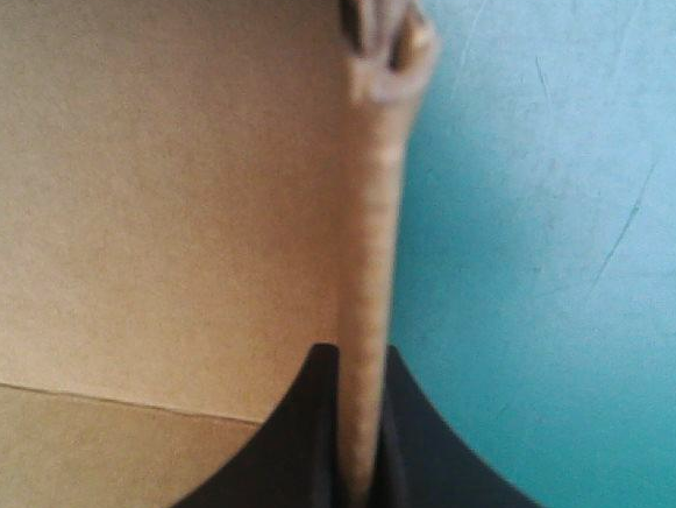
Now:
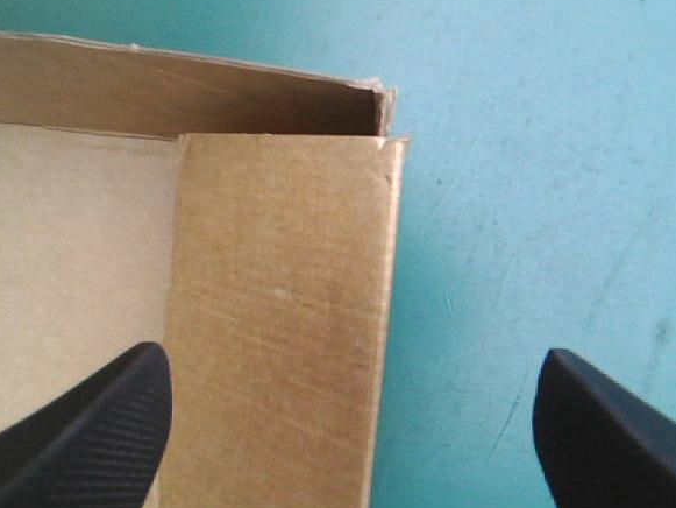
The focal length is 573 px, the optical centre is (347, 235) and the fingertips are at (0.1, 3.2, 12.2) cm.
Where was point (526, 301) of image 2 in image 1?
[659, 61]
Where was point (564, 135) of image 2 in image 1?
out of view
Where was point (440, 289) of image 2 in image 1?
[529, 53]
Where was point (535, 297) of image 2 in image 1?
[673, 55]
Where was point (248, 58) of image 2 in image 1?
out of view
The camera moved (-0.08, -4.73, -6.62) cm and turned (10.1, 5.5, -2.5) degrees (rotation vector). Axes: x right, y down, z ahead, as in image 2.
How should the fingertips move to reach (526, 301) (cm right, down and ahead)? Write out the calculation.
Same point in image 1: (659, 61)
Lens distortion: small
Corrected for the turn = (659, 61) rotated by (-10.1, -5.5, 2.5) degrees = (587, 183)
Shift in y = 183 − 301 = -118 px
Pixels from centre = 183 − 235 = -52 px
Depth = (focal length × move down − pixels from centre × move ahead) / shift = (573 × (-4.73) − (-52) × (-6.62)) / (-118) = (-2710.29 − 344.24) / (-118) = -3054.53 / (-118) = 25.9 cm
Right of the camera = (x − centre x) × depth / focal length = (526 − 347) × 25.9 / 573 = 8.1 cm
Down from the camera = (y − centre y) × depth / focal length = (301 − 235) × 25.9 / 573 = 3.0 cm
From the fingertips = (right, down, depth) − fingertips = (8.1, 3.0, 25.9) − (0.1, 3.2, 12.2) = (8.0, -0.2, 13.7) cm
Between the fingers? no
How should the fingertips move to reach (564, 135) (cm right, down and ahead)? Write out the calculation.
Same point in image 1: out of view, so can't triangulate
Depth by eye ≈ 26.0 cm
Right of the camera = (x − centre x) × depth / focal length = (564 − 347) × 26.0 / 573 = 9.8 cm
Down from the camera = (y − centre y) × depth / focal length = (135 − 235) × 26.0 / 573 = -4.5 cm
From the fingertips = (right, down, depth) − fingertips = (9.8, -4.5, 26.0) − (0.1, 3.2, 12.2) = (9.7, -7.7, 13.8) cm
Between the fingers? no
